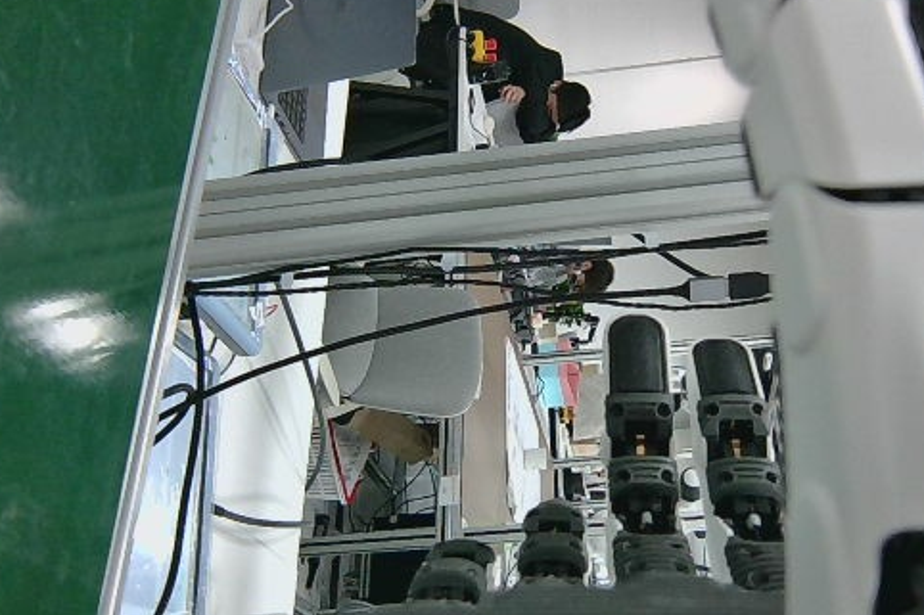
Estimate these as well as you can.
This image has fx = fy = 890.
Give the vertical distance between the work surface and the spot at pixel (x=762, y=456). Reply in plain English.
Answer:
Relative to the work surface, the height of the spot at pixel (x=762, y=456) is 8.8 inches.
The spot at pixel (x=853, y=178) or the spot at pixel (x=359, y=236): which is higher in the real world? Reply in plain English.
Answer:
The one that's higher is the spot at pixel (x=853, y=178).
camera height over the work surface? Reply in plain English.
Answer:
The lens's height over the work surface is 7.2 inches.
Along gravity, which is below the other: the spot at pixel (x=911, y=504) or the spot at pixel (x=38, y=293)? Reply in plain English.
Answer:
The one that's lower is the spot at pixel (x=38, y=293).
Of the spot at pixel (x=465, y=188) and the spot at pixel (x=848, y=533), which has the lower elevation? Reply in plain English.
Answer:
The one that's lower is the spot at pixel (x=465, y=188).
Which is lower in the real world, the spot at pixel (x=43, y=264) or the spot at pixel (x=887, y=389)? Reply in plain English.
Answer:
Of the spot at pixel (x=43, y=264) and the spot at pixel (x=887, y=389), the spot at pixel (x=43, y=264) is lower.
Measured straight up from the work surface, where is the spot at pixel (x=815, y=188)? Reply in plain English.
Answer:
Measured up from the work surface, the spot at pixel (x=815, y=188) is at 8.2 inches.
